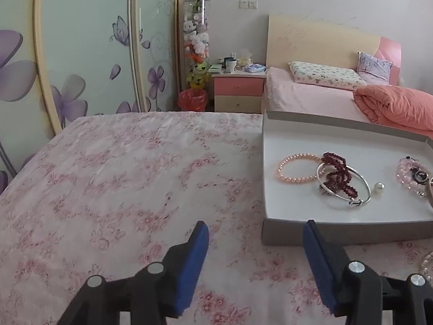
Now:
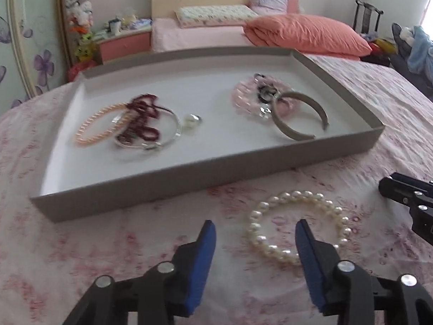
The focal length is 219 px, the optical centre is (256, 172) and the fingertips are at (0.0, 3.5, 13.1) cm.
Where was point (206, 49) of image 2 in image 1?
[367, 124]
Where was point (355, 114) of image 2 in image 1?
out of view
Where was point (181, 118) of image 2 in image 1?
[371, 184]
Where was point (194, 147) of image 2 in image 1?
[383, 209]
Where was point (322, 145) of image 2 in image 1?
out of view
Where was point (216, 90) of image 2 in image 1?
[383, 165]
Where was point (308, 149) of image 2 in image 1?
out of view
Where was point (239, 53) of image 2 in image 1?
[390, 133]
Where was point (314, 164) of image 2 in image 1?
out of view
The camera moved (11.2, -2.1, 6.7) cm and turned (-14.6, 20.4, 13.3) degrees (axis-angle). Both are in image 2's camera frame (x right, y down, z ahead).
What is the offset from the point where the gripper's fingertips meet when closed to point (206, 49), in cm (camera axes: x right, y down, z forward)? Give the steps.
In image 1: (367, 124)
Lens distortion: too large to triangulate
Depth by eye ≈ 26.4 cm
Right of the camera ≈ -6.9 cm
Down from the camera ≈ -17.1 cm
Offset = (right, down, depth) - fingertips = (-6.9, -17.1, 26.4) - (0.0, 3.5, 13.1) = (-6.9, -20.6, 13.3) cm
If I closed now, would that point be between the fingertips? no
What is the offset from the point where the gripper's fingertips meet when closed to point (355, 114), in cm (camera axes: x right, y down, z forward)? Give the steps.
In image 1: out of view, so can't triangulate
Depth by eye ≈ 23.4 cm
Right of the camera ≈ 11.8 cm
Down from the camera ≈ -6.9 cm
Offset = (right, down, depth) - fingertips = (11.8, -6.9, 23.4) - (0.0, 3.5, 13.1) = (11.8, -10.4, 10.3) cm
If I closed now, would that point be between the fingertips? no
